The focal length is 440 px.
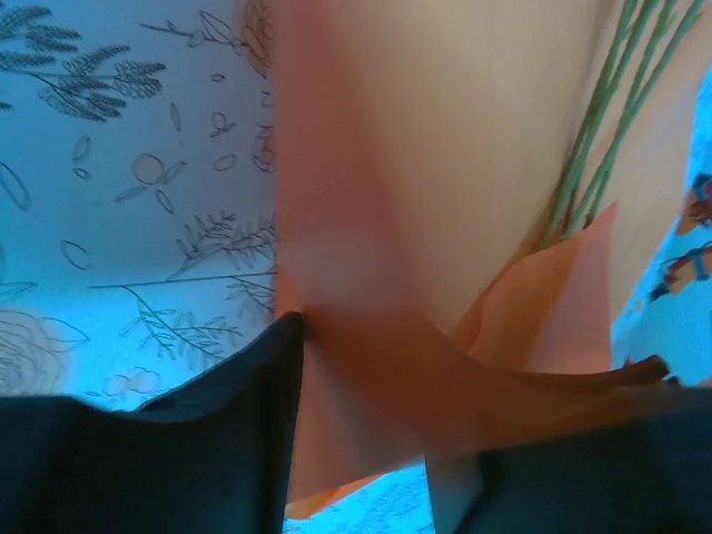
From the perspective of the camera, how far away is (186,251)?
15.4 centimetres

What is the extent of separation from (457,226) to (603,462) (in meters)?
0.224

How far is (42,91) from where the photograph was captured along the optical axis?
0.114 m

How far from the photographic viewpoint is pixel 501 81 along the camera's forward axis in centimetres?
23.8

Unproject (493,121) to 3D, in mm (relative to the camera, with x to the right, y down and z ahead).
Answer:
(80, -83, 245)

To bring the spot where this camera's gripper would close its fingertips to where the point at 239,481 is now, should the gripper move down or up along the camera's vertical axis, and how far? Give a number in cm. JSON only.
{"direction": "down", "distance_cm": 1.7}

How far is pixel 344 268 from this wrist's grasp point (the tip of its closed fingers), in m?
0.060

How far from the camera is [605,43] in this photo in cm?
30.0

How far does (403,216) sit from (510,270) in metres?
0.126

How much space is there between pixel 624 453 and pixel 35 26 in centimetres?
14.7

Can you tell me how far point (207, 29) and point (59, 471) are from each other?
0.449ft

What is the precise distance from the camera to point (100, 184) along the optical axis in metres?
0.129

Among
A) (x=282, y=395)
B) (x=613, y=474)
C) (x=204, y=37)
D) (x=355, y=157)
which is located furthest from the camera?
(x=355, y=157)

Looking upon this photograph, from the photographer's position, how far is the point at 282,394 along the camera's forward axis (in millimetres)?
109

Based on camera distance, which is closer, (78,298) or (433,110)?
(78,298)

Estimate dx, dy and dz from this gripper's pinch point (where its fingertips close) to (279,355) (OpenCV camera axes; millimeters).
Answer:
(-19, 3, -43)

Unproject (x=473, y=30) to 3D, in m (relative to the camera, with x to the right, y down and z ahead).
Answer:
(0.060, -0.116, 0.212)

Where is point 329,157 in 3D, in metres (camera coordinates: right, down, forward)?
(-0.009, -0.046, 0.181)

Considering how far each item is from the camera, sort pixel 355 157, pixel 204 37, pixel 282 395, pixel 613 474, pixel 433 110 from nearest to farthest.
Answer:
1. pixel 613 474
2. pixel 282 395
3. pixel 204 37
4. pixel 355 157
5. pixel 433 110

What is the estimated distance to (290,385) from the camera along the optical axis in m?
0.123

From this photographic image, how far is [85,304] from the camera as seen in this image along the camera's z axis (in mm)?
137

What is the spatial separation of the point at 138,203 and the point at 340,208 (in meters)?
0.084

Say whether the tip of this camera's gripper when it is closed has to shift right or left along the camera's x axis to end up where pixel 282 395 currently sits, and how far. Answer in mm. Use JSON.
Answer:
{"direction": "left", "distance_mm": 19}

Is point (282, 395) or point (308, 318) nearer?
point (282, 395)

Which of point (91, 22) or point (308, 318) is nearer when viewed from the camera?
point (91, 22)

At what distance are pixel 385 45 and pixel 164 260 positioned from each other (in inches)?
4.88

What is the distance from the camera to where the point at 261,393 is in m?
0.088
